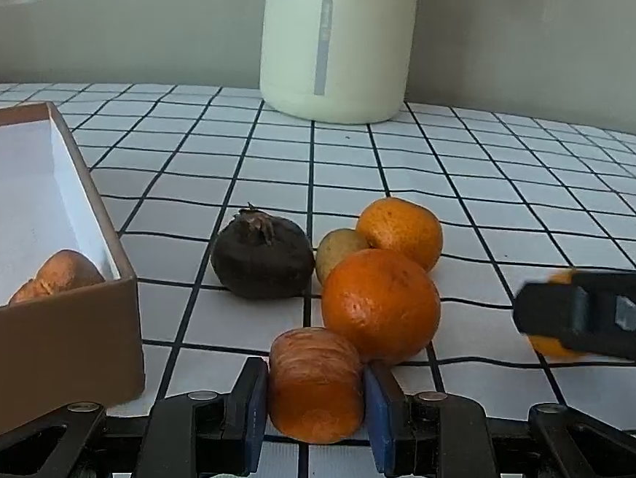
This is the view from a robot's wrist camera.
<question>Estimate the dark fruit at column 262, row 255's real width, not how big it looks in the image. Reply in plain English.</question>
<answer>Side to side, the width of the dark fruit at column 262, row 255 is about 1.6 inches.</answer>
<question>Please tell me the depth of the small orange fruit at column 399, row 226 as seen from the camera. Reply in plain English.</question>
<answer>The small orange fruit at column 399, row 226 sits 9.1 inches from the camera.</answer>
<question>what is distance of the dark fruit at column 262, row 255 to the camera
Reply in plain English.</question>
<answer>From the viewpoint of this photo, the dark fruit at column 262, row 255 is 8.4 inches away.</answer>
